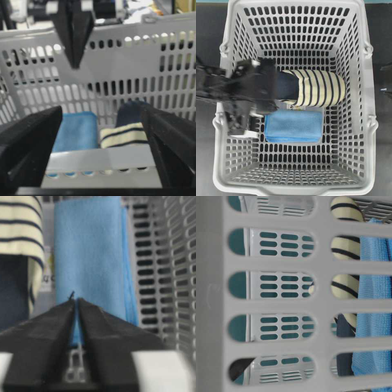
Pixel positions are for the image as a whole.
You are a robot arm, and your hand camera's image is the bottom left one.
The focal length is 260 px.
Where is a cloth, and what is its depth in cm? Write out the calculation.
Pixel: (88, 257)
Edge pixels: (54, 267), (128, 259)
Size in the image = sqrt((128 - 54)**2 + (267 - 259)**2) = 74 px
Real size ~ 7.5 cm
Depth = focal length * real size / size in the image = 260 * 7.5 / 74 = 26.4 cm
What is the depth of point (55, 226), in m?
0.257
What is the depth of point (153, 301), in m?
0.374
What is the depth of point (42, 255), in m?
0.241
